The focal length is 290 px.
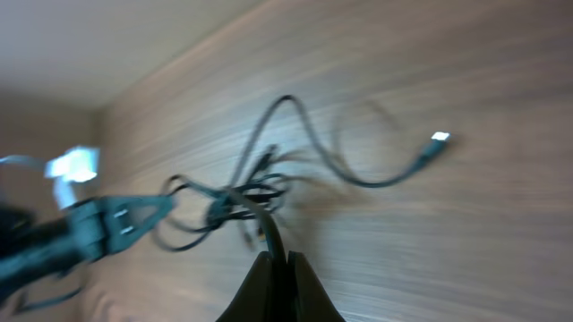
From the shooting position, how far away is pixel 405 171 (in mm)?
334

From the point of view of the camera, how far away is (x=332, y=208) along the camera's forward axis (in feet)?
1.27

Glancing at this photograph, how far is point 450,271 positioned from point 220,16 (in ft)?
1.83

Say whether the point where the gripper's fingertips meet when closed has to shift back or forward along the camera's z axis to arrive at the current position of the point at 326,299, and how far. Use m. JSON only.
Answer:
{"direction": "back", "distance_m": 0.031}

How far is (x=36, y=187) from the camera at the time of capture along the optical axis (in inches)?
33.40

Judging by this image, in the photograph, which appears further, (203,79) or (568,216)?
(203,79)

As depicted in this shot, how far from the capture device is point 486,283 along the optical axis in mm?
275

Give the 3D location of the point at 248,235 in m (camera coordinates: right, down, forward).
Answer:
(-0.058, 0.124, 0.476)

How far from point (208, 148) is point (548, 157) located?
0.50 m

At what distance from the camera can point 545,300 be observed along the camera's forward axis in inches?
9.79

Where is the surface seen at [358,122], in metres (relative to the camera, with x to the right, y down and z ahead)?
(0.097, -0.049, 0.377)

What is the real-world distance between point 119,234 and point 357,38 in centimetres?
38.4

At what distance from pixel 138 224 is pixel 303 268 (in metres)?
0.32

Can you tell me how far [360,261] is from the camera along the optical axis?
35.5 cm

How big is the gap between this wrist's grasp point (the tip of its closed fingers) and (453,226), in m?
0.27

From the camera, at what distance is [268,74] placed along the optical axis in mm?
489

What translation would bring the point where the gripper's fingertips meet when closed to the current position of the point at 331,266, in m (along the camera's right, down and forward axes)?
(0.063, 0.104, 0.283)

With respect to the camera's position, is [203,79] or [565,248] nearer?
[565,248]

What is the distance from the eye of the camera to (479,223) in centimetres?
28.4

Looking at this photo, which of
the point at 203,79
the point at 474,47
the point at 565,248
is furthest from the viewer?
the point at 203,79

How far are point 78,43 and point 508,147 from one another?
0.79m

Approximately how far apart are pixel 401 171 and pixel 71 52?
74.6 cm

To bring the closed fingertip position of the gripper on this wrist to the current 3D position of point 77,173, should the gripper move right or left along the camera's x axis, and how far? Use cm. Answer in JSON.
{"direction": "left", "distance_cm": 23.2}

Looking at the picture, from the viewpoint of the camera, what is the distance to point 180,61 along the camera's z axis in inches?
26.55

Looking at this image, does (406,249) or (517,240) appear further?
(406,249)

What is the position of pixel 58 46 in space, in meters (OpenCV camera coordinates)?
(-0.497, -0.251, 0.635)

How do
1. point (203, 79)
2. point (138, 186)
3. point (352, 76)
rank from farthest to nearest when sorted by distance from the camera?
point (138, 186)
point (203, 79)
point (352, 76)
